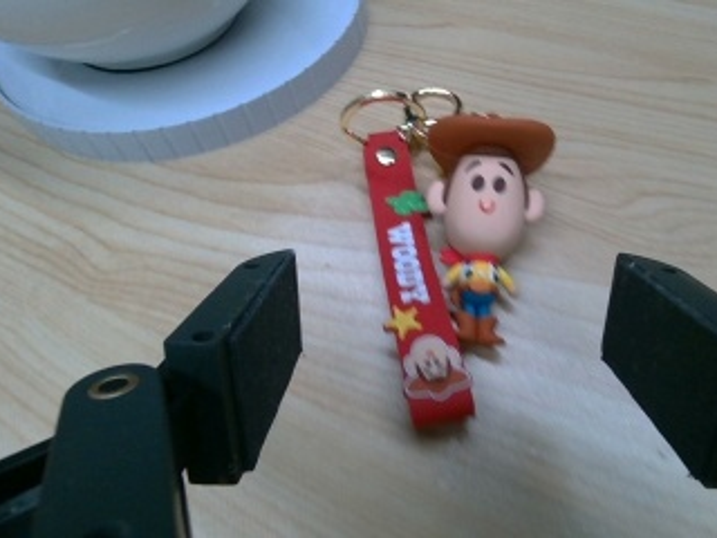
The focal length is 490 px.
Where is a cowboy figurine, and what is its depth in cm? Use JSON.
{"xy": [491, 151], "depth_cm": 15.0}
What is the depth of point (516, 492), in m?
0.12
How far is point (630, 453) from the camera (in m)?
0.13
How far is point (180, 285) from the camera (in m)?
0.16
